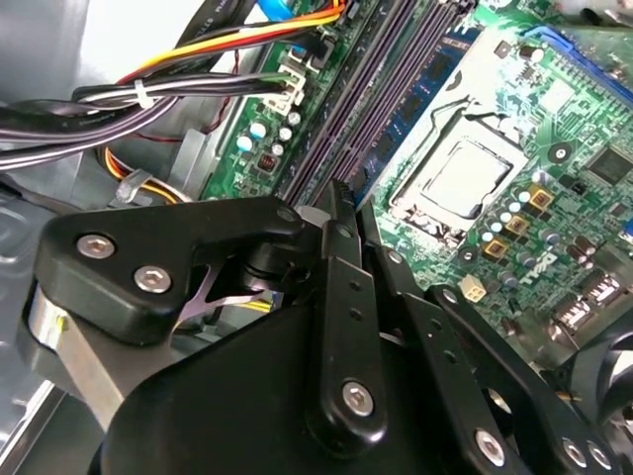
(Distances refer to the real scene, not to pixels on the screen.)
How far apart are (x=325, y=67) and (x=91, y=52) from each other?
0.121m

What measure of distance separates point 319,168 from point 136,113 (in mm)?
91

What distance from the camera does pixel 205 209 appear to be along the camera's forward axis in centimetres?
10.1

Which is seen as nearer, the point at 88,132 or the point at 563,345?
the point at 88,132

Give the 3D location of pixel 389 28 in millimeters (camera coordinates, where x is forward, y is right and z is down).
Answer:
(168, 32, -89)

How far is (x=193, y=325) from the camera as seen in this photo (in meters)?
0.279

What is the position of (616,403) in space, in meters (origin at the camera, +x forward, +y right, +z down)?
(0.189, 0.147, 0.082)

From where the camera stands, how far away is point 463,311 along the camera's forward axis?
0.118 meters

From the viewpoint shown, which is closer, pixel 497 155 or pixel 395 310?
pixel 395 310

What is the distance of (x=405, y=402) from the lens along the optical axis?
7.9 cm

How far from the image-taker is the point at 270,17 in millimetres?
141

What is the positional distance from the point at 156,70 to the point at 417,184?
135 millimetres

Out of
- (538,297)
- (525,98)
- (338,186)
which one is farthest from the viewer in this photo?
(538,297)

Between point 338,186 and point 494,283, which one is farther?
point 494,283

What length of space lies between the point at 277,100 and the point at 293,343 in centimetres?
11.7

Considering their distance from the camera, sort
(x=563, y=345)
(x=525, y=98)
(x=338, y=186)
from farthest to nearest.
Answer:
(x=563, y=345) → (x=525, y=98) → (x=338, y=186)

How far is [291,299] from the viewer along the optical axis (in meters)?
0.115

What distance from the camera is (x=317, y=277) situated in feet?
0.332

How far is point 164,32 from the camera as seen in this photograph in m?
0.191

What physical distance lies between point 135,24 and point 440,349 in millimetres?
203

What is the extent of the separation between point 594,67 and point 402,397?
0.591ft

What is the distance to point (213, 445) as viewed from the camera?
5.5cm

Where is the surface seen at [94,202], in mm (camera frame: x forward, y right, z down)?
(186, -105, -15)
